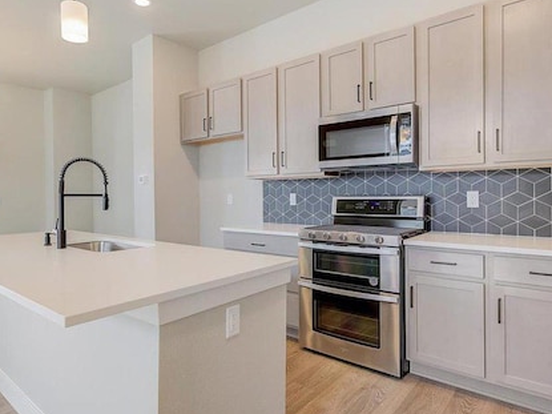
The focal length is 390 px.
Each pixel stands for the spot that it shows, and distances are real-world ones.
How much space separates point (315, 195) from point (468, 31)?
1669 mm

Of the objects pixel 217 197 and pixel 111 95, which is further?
pixel 111 95

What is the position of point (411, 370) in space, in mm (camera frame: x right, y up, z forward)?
(887, -1089, 2648)

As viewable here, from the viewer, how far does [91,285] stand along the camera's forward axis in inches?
49.4

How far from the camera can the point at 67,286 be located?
123cm

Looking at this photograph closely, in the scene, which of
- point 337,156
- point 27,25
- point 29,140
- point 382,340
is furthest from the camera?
point 29,140

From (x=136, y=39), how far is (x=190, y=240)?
2.26 metres

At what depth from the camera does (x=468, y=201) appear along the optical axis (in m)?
2.87

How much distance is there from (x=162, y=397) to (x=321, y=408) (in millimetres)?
1240

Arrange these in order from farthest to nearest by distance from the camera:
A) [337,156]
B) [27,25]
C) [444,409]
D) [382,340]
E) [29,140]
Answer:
1. [29,140]
2. [27,25]
3. [337,156]
4. [382,340]
5. [444,409]

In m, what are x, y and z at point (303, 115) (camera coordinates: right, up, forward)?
(0.22, 0.77, 3.36)

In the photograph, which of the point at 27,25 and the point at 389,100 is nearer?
the point at 389,100

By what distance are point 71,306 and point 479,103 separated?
254cm

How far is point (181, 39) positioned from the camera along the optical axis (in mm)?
4195

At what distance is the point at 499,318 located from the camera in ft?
7.50

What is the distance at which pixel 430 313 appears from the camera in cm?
252

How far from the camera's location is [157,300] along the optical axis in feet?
3.78

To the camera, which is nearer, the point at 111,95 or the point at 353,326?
the point at 353,326

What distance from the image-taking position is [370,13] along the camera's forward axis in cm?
330

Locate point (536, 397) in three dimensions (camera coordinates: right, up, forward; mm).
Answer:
(1405, -1039, 2224)

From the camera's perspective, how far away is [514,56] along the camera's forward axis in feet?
8.05

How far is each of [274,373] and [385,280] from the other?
1.14m

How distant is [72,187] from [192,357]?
5479 mm
